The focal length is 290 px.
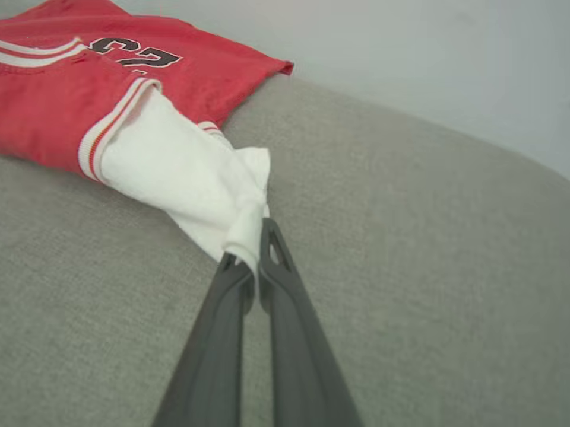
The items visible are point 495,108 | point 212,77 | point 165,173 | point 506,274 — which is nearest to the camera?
point 165,173

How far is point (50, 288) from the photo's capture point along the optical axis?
0.485 ft

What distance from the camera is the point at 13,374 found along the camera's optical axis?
0.124m

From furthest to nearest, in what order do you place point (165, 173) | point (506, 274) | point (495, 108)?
point (495, 108) > point (506, 274) > point (165, 173)

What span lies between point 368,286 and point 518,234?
173mm

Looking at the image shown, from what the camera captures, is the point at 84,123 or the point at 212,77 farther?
the point at 212,77

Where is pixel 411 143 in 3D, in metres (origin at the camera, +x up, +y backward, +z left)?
(0.076, -0.325, -0.135)

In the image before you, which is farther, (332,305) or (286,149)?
(286,149)

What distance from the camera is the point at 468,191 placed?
29.4 cm

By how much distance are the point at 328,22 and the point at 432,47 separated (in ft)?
0.488

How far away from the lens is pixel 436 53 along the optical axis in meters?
0.415

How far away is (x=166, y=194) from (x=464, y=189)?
0.909ft

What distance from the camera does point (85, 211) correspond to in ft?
0.581

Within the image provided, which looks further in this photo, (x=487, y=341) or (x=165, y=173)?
(x=487, y=341)

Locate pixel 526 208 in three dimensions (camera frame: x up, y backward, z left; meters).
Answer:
(0.005, -0.305, -0.239)

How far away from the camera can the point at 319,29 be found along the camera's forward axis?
0.433 meters

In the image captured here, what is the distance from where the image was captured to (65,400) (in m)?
0.125

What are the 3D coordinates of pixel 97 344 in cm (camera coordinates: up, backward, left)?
(-6.9, -14.0, 9.7)

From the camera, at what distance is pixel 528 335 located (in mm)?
213

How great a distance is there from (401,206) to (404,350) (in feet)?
0.385

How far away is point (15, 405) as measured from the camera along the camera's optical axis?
0.118 metres

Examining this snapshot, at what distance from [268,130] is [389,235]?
14.1 centimetres

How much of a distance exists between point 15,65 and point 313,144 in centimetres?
23.7
